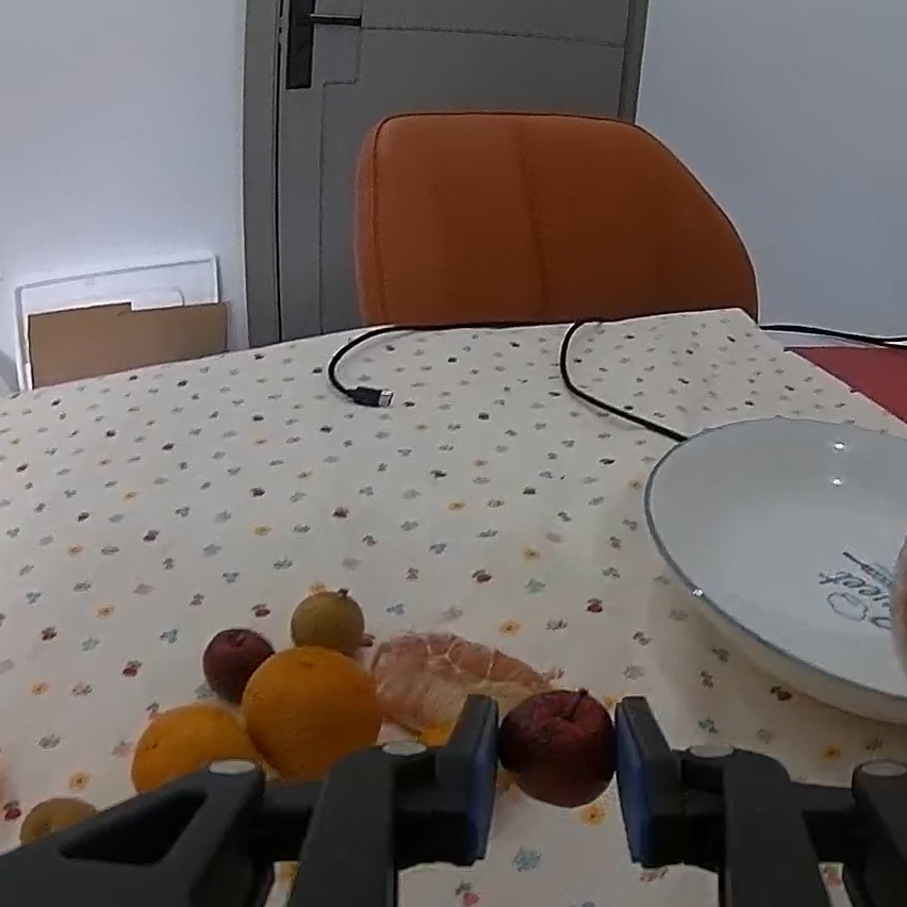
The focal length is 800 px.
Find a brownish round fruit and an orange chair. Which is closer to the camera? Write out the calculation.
Brownish round fruit: pixel (328, 622), depth: about 26.2 cm
Orange chair: pixel (549, 233), depth: about 74.9 cm
Depths: 26.2 < 74.9
Closer: brownish round fruit
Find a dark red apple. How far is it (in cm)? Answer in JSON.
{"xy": [560, 746], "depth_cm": 13.8}
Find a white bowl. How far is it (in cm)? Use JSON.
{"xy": [741, 499], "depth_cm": 35.9}
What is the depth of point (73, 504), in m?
0.338
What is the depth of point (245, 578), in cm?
30.7
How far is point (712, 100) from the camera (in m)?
1.434
